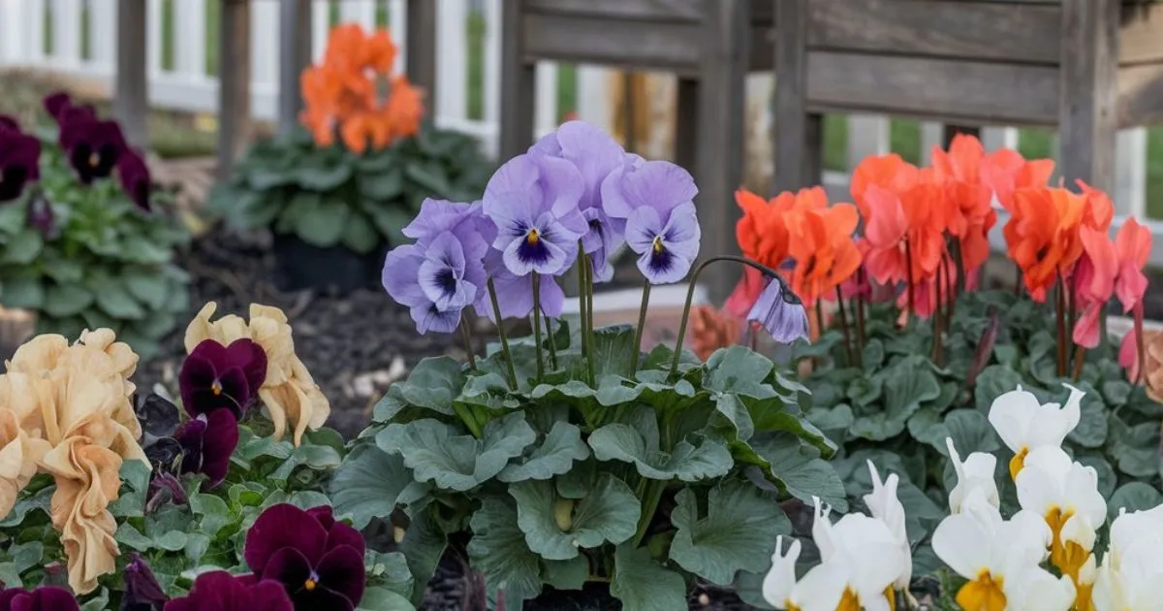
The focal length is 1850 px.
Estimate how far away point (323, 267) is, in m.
6.156
